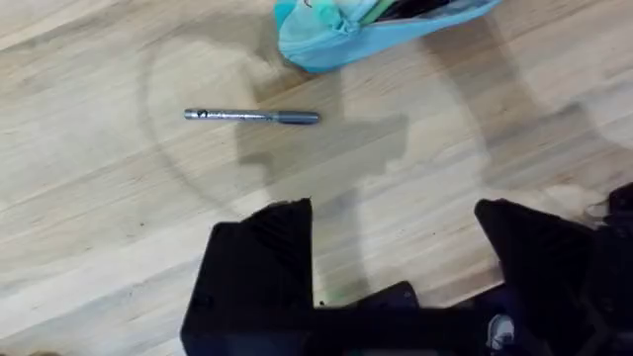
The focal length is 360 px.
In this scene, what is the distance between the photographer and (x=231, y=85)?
0.383 metres

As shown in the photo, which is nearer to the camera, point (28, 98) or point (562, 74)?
point (28, 98)

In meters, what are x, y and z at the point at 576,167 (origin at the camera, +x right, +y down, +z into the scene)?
(0.344, -0.018, 0.472)

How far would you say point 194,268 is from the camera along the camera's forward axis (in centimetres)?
43.6

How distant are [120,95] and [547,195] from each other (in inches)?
20.90

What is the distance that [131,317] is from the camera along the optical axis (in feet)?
1.452

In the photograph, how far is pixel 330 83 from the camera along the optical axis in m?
0.396

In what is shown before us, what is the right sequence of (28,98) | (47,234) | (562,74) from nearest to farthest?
(28,98)
(47,234)
(562,74)

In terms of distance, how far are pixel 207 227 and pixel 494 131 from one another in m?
0.365

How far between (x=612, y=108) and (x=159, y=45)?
1.777 feet

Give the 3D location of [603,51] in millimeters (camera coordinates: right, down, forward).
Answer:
(347, -155, 431)

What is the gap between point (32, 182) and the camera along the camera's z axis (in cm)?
38.2

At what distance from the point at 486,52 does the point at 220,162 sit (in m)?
0.327

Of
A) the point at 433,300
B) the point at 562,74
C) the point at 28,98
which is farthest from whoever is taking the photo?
the point at 433,300

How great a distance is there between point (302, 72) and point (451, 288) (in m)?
0.352

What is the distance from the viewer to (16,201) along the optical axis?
38.5cm

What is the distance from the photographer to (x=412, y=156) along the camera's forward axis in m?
0.435

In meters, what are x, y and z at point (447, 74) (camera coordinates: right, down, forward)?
(0.153, -0.122, 0.412)

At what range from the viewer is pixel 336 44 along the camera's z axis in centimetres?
31.0

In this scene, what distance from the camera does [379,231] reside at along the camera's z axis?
0.458 metres

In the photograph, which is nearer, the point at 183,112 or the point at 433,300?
the point at 183,112

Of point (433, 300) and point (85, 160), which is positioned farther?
point (433, 300)

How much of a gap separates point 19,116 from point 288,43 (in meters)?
0.281
